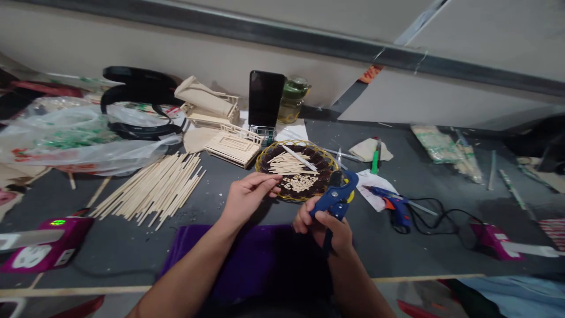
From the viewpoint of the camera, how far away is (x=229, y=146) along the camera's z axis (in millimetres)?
356

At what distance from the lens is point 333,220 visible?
0.708 feet

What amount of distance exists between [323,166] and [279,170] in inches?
5.02

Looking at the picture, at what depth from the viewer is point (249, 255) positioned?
0.274m

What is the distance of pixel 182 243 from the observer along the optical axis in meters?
0.271

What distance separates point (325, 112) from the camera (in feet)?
1.827

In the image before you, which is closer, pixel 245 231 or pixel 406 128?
pixel 245 231

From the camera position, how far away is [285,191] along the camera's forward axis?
0.340 meters

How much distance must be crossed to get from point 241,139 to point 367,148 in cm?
40.9

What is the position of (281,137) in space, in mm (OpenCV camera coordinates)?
(17, -94, 440)

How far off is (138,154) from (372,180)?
0.614 meters

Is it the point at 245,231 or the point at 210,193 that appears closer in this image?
the point at 245,231

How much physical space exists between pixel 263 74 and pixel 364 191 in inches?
18.46

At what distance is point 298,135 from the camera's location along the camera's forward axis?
46.1 centimetres

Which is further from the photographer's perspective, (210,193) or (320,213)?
(210,193)

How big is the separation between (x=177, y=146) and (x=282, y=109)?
335mm

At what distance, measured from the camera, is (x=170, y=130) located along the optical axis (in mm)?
362

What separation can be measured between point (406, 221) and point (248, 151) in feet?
1.485

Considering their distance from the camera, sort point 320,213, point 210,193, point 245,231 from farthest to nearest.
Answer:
point 210,193, point 245,231, point 320,213

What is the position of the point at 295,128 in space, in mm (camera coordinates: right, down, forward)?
(66, -145, 478)

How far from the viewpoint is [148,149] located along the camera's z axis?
1.061ft

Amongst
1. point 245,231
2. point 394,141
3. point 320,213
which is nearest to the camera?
point 320,213

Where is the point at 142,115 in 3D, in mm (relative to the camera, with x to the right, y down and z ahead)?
(-370, -164, 385)
